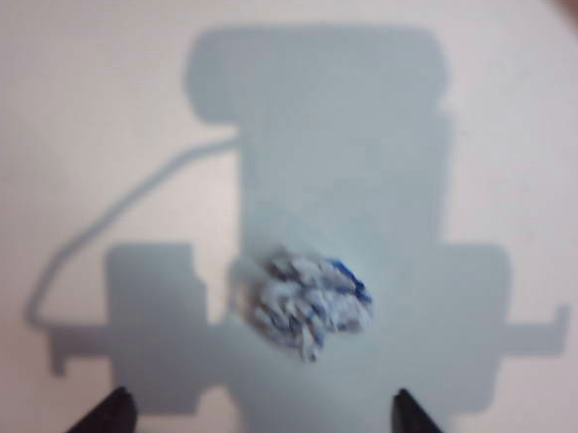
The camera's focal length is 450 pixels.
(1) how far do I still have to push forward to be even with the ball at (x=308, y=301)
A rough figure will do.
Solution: 5 cm
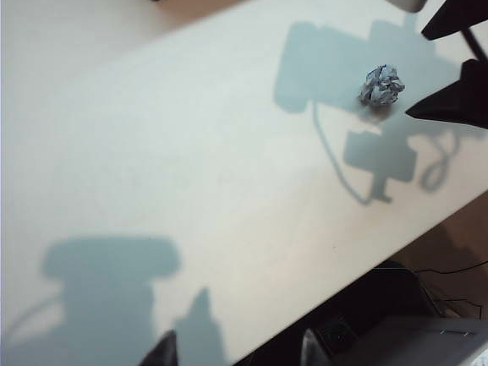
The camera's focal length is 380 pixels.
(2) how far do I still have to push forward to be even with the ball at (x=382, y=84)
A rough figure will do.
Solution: 27 cm
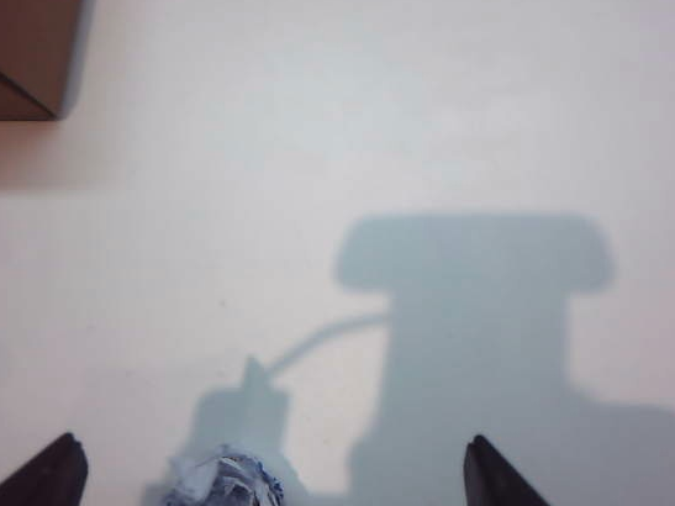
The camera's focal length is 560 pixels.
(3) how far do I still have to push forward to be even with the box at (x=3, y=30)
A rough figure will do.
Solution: 13 cm
